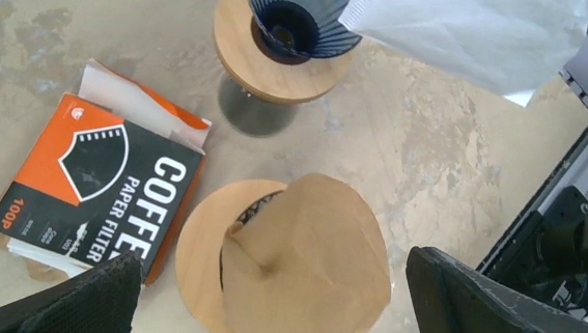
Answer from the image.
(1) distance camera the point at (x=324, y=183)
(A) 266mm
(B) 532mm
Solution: (A)
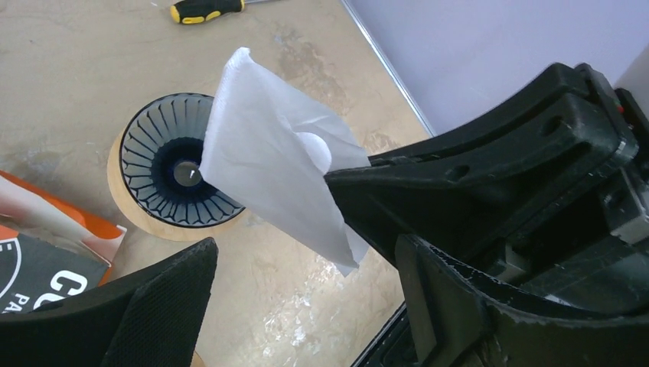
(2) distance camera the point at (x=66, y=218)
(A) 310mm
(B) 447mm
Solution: (A)
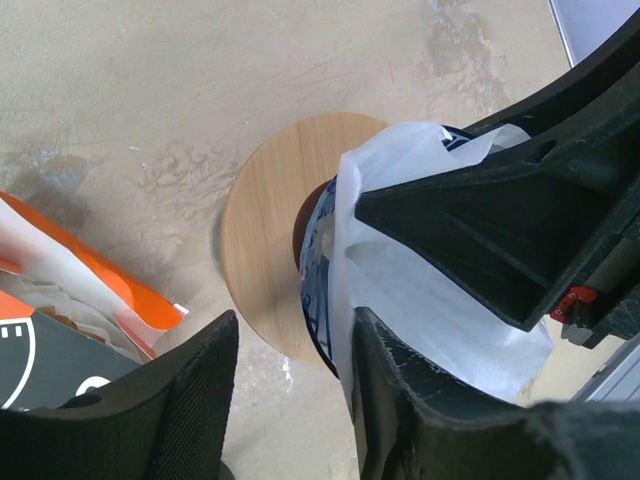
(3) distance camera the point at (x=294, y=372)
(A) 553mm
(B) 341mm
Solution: (B)
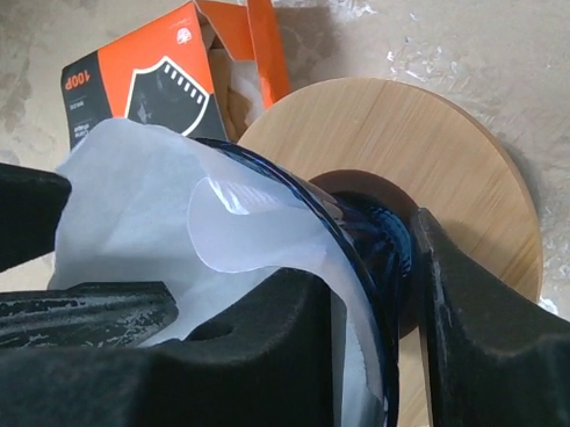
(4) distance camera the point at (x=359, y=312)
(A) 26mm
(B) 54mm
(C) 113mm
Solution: (C)
